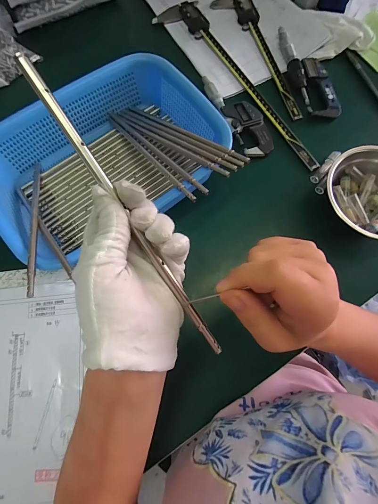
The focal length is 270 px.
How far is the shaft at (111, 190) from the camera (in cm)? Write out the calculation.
Edge pixels: (17, 53), (218, 353)
Physical size ≈ 24.3 cm
Apparent size = sqrt((218 - 17)^2 + (353 - 53)^2) = 361 px
Depth = focal length * physical size / apparent size = 270 * 24.3 / 361 = 18.2 cm
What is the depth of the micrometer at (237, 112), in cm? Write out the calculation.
Edge pixels: (204, 76), (256, 157)
Physical size ≈ 14.6 cm
Apparent size = sqrt((256 - 204)^2 + (157 - 76)^2) = 96 px
Depth = focal length * physical size / apparent size = 270 * 14.6 / 96 = 41.1 cm
